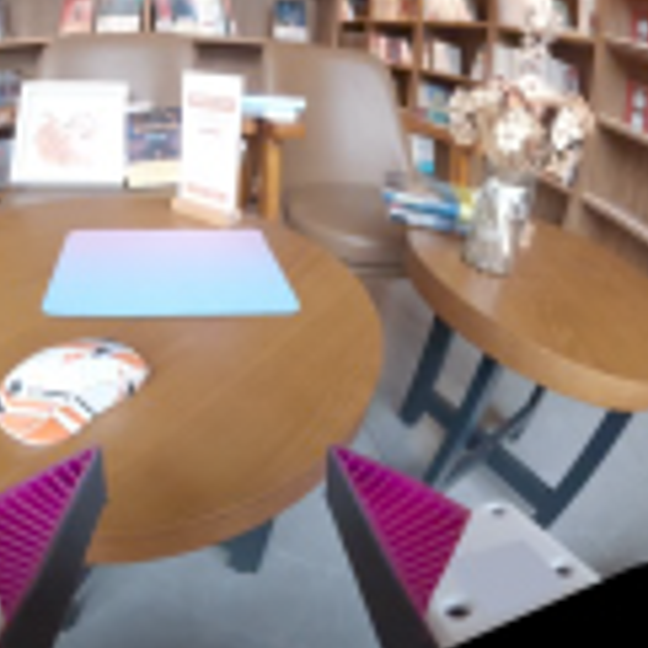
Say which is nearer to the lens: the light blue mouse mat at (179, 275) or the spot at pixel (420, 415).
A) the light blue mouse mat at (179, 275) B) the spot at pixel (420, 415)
A) the light blue mouse mat at (179, 275)

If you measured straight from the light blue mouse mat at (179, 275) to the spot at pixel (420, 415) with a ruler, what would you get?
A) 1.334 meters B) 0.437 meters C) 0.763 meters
C) 0.763 meters

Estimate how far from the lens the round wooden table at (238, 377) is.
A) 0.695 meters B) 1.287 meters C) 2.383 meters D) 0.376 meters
D) 0.376 meters

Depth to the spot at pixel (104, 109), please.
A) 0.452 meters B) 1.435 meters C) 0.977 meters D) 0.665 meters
C) 0.977 meters

